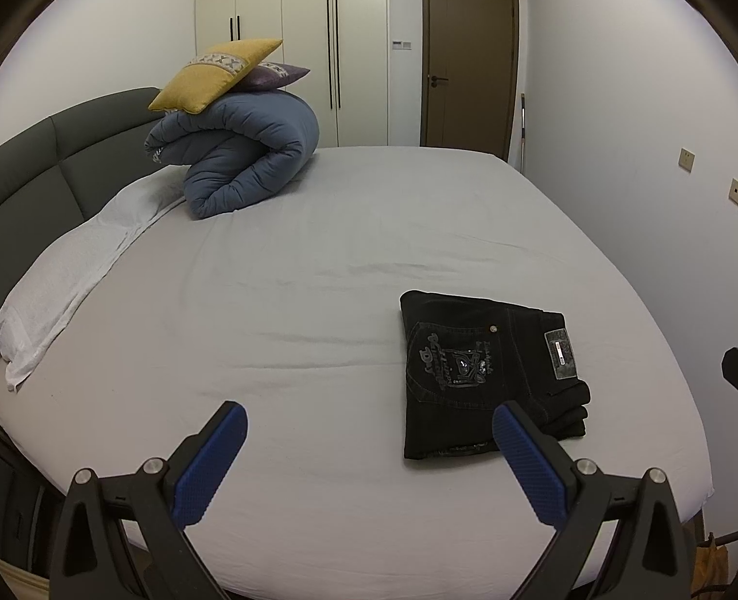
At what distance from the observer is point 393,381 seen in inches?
15.79

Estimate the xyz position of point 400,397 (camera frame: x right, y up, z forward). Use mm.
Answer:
(42, -129, 383)

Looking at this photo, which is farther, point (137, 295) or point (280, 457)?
point (137, 295)

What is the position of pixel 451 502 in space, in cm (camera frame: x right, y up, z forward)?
(9.5, -22.8, 27.6)

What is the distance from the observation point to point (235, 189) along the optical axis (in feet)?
2.845

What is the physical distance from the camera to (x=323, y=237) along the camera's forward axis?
2.234ft

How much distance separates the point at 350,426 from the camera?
348 mm

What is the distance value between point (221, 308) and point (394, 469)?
1.343 feet

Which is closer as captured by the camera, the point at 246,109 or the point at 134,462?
the point at 134,462

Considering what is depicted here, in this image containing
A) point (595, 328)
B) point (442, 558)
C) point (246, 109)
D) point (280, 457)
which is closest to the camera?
point (442, 558)

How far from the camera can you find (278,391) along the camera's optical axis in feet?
1.266

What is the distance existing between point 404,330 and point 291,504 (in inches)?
11.81

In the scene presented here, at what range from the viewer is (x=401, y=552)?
232 millimetres

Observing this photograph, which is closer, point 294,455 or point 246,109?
point 294,455

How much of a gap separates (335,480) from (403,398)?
14.1 cm

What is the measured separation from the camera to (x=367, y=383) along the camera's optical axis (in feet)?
1.308

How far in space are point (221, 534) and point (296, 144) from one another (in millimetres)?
968

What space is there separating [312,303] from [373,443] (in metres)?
0.270

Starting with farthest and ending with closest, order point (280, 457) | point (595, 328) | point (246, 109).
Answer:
point (246, 109) > point (595, 328) > point (280, 457)

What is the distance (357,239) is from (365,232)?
3.7 centimetres

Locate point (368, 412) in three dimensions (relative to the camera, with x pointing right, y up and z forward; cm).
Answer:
(0.0, -14.3, 36.5)

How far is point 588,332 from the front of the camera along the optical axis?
443 mm

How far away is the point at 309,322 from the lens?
482 millimetres
